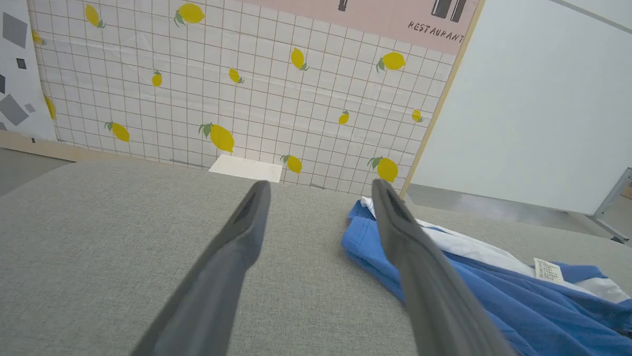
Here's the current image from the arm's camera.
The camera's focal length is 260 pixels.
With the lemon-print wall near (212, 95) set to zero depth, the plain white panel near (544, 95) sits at 18.8 centimetres.
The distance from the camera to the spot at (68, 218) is 25.3 centimetres.
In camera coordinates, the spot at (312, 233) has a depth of 30.8 centimetres.
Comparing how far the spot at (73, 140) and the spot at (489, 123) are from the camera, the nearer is the spot at (73, 140).
